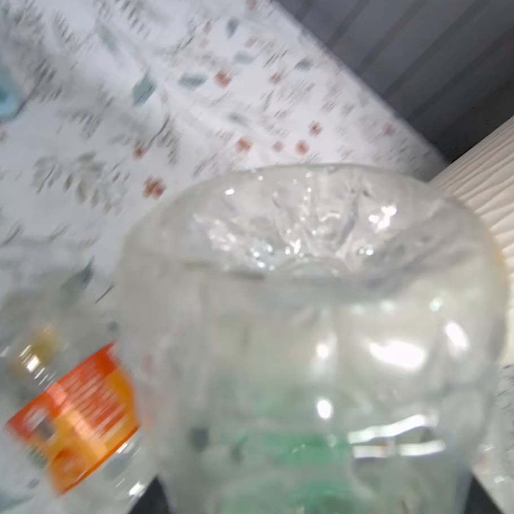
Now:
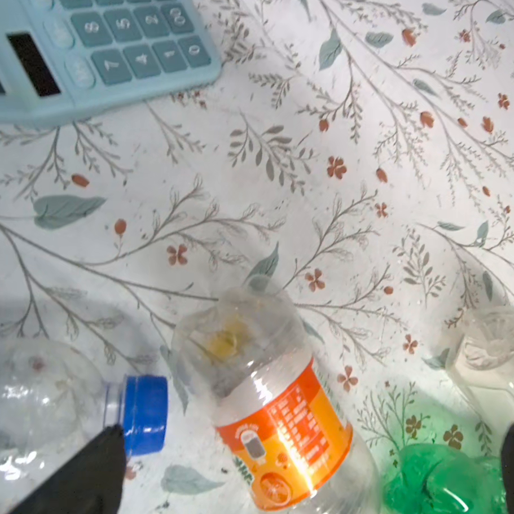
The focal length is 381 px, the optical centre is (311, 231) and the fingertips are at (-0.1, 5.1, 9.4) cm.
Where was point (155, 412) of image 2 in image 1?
out of view
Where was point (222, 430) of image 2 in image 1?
[11, 423]
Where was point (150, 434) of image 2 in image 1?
out of view
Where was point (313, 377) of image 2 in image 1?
[112, 357]
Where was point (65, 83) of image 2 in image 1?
out of view
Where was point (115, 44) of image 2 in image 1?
out of view
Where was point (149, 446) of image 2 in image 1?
out of view
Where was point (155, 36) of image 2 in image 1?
out of view
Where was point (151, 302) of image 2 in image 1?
out of view
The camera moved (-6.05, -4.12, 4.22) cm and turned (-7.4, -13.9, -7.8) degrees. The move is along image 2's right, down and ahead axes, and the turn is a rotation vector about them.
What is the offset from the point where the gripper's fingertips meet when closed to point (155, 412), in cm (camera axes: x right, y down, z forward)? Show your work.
Match in image 1: out of view, so can't triangulate
Depth ~ 15.8 cm
Right of the camera ~ -6.5 cm
Down from the camera ~ 7.0 cm
From the fingertips = (right, down, depth) - fingertips = (-6.5, 7.0, 15.8) - (-0.1, 5.1, 9.4) = (-6.4, 1.9, 6.4) cm
Between the fingers? no
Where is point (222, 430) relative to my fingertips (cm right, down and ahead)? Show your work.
Match in image 1: (11, 423)
Lens distortion: small
Without the rotation = (11, 423) rotated by (7.4, 13.9, 7.8) degrees = (133, 315)
Shift in y = 315 - 430 = -115 px
Pixels from centre = 315 - 231 = 84 px
Depth = (focal length * move down - pixels from centre * move ahead) / shift = (381 * (-4.12) - 84 * 4.22) / (-115) = (-1569.72 - 354.48) / (-115) = -1924.2 / (-115) = 16.7 cm
Right of the camera ~ -3.9 cm
Down from the camera ~ 8.1 cm
From the fingertips = (right, down, depth) - fingertips = (-3.9, 8.1, 16.7) - (-0.1, 5.1, 9.4) = (-3.8, 3.0, 7.3) cm
Between the fingers? no
